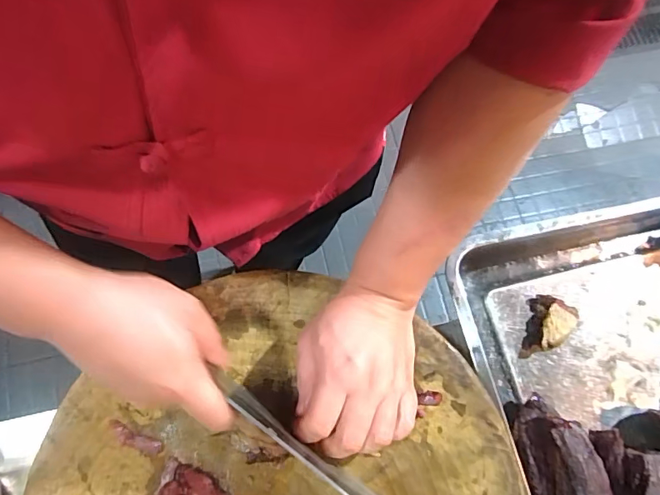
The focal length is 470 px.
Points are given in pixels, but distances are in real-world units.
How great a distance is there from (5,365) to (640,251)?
4.974 feet

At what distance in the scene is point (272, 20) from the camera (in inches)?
8.39

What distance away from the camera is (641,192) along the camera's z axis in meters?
1.562

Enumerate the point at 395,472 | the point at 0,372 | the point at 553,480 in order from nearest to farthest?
the point at 395,472 < the point at 553,480 < the point at 0,372

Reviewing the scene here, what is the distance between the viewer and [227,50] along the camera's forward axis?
221mm

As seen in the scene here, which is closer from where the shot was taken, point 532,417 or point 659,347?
point 532,417

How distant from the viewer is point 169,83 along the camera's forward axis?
0.227 m

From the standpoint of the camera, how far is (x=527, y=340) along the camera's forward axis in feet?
1.663

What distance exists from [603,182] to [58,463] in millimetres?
1706

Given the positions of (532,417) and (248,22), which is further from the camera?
(532,417)

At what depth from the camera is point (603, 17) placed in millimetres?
257

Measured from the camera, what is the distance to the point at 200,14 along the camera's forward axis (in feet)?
0.664

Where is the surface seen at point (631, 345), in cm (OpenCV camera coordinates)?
(32.8, 10.8, 52.1)

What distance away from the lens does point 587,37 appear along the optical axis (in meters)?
0.265

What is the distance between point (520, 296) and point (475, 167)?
25.6 centimetres

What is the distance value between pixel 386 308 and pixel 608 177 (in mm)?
1528

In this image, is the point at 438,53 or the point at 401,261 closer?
the point at 438,53

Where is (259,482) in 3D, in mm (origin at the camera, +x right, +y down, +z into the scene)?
(-60, 202, 389)

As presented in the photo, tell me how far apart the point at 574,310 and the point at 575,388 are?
83 millimetres

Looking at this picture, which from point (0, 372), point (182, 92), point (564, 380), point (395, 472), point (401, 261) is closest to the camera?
point (182, 92)

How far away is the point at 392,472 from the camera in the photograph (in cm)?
39.4

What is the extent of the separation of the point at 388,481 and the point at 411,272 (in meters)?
0.184

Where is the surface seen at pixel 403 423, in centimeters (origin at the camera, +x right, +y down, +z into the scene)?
(5.7, 13.8, 36.1)
